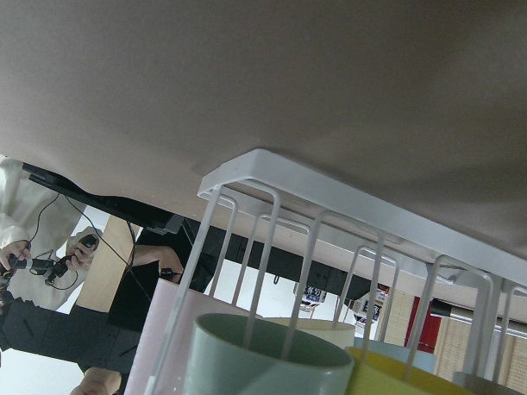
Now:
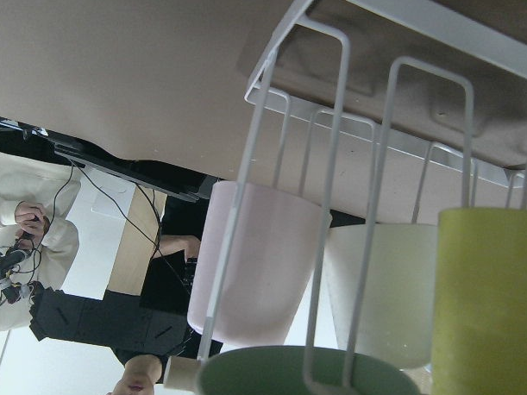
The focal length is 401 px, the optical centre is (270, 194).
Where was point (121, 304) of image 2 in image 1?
[88, 320]
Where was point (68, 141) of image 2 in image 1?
[41, 173]
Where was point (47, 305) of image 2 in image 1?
[15, 316]
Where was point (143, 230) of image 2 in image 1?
[117, 250]
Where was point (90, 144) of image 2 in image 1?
[63, 178]
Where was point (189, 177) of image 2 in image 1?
[156, 213]
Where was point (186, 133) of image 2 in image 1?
[148, 189]
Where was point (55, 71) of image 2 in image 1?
[20, 135]
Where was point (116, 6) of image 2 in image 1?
[64, 118]
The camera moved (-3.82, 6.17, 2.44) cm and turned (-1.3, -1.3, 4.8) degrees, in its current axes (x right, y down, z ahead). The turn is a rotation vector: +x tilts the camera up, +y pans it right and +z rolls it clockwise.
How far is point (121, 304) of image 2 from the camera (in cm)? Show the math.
In image 1: (88, 320)
Lens distortion: small
Corrected for the turn = (88, 320) rotated by (1.3, 1.3, -4.8) degrees = (111, 323)
Parallax in y = 323 - 304 = 19 px
Pixels from centre = 323 - 194 = 129 px
Depth = (focal length * move down - pixels from centre * move ahead) / parallax = (401 * 6.17 - 129 * 2.44) / 19 = (2474.17 - 314.76) / 19 = 2159.41 / 19 = 113.7 cm
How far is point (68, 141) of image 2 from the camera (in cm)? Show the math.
In image 1: (41, 173)
Lens distortion: small
Corrected for the turn = (41, 173) rotated by (1.3, 1.3, -4.8) degrees = (51, 183)
Parallax in y = 183 - 141 = 42 px
Pixels from centre = 183 - 194 = -11 px
Depth = (focal length * move down - pixels from centre * move ahead) / parallax = (401 * 6.17 - (-11) * 2.44) / 42 = (2474.17 - (-26.84)) / 42 = 2501.01 / 42 = 59.5 cm
